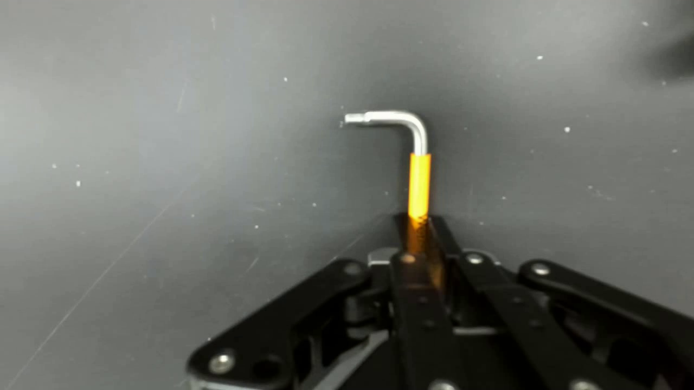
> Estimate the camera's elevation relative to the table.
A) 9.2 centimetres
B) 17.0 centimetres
B
